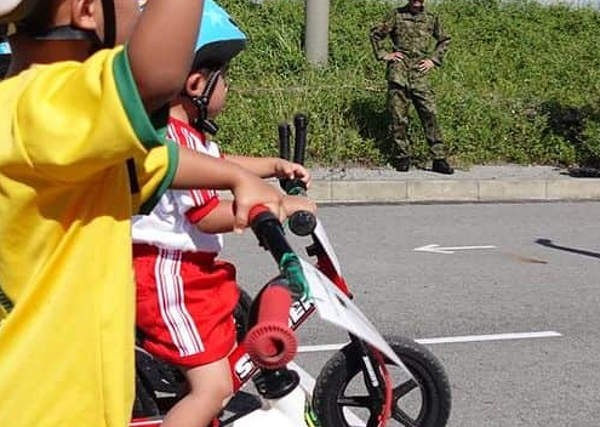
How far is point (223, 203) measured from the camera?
286 cm

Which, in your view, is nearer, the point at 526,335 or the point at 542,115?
the point at 526,335

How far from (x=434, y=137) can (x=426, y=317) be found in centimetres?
647

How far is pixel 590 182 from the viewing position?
1128cm

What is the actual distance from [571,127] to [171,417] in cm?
1168

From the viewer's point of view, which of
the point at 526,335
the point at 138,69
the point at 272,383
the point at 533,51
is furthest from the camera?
the point at 533,51

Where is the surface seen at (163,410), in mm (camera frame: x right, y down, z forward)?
(-434, 622, 3480)

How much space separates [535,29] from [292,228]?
17212 millimetres

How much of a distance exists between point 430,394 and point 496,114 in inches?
393

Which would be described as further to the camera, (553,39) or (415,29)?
(553,39)

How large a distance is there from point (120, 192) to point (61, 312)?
20 cm

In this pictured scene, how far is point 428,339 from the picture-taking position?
17.5 feet

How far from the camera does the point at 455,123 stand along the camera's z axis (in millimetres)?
12968

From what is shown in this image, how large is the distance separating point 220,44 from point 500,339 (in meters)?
2.89

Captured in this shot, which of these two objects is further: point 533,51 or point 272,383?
point 533,51

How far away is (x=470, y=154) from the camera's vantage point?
1280 centimetres

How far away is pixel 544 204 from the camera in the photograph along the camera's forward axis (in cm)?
1057

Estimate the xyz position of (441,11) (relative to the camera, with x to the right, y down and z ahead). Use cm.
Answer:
(243, -346, 1855)

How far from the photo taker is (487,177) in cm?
1159

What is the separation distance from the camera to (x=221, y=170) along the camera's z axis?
2018 millimetres

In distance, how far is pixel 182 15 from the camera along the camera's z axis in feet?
4.74

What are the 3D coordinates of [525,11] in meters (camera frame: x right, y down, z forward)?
(3.97, -3.56, 19.04)

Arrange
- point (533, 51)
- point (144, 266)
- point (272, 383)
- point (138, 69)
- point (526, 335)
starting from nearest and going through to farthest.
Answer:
point (138, 69), point (272, 383), point (144, 266), point (526, 335), point (533, 51)
